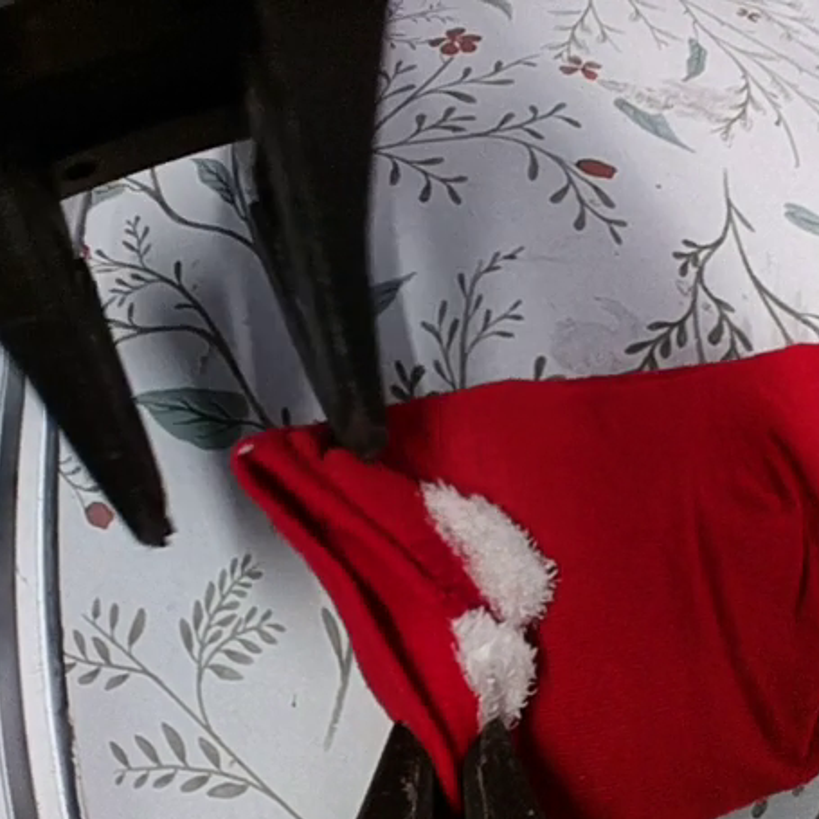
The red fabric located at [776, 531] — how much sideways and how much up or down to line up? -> Right: 6.4 centimeters, up: 2.4 centimeters
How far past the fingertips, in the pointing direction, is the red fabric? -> Around 2.5 centimeters
